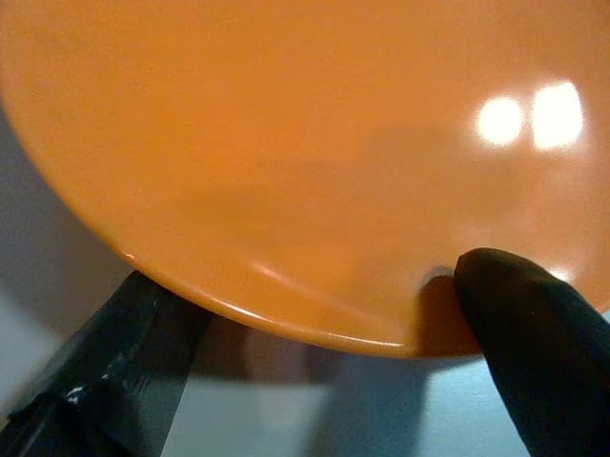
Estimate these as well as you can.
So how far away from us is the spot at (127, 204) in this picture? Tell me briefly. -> The depth of the spot at (127, 204) is 0.08 m.
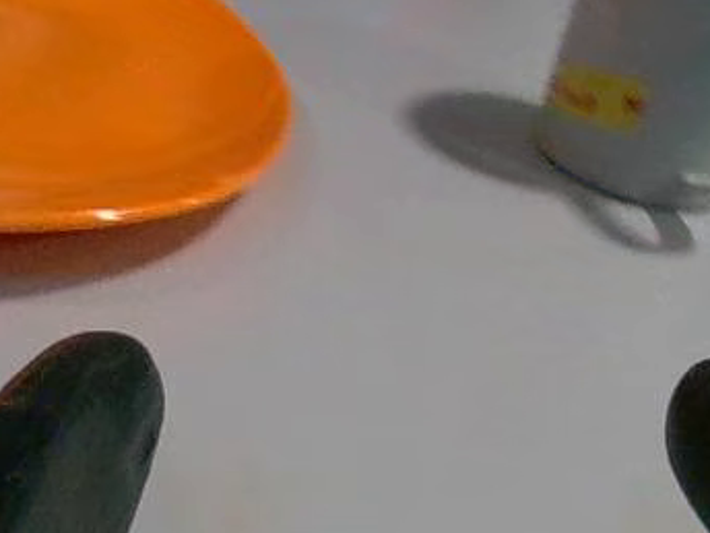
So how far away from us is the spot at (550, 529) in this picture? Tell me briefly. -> The depth of the spot at (550, 529) is 0.14 m.
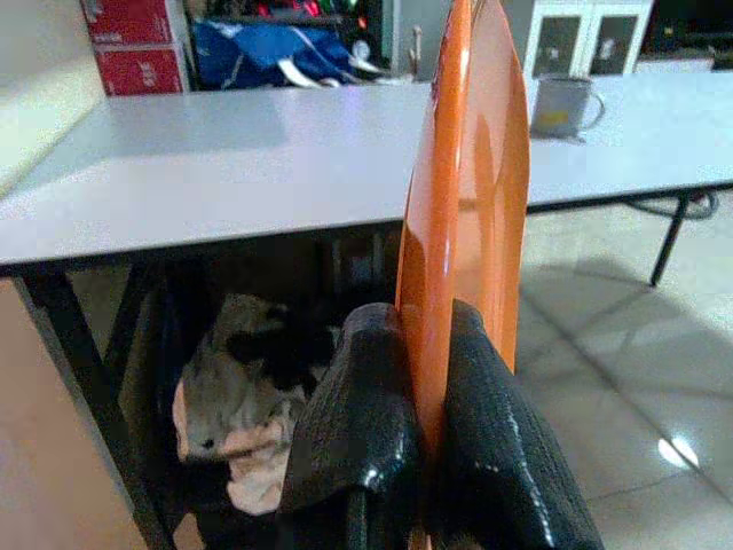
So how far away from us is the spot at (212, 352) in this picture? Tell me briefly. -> The depth of the spot at (212, 352) is 0.89 m.
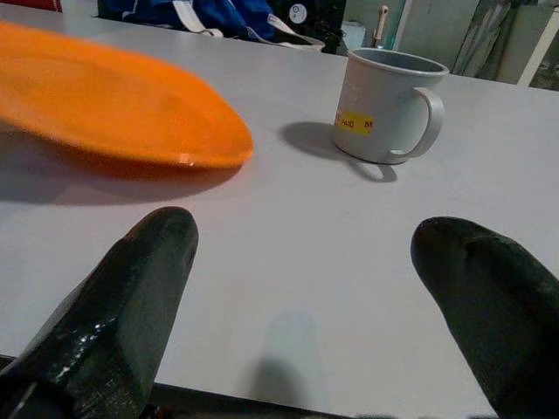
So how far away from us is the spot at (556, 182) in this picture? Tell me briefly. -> The depth of the spot at (556, 182) is 0.30 m.
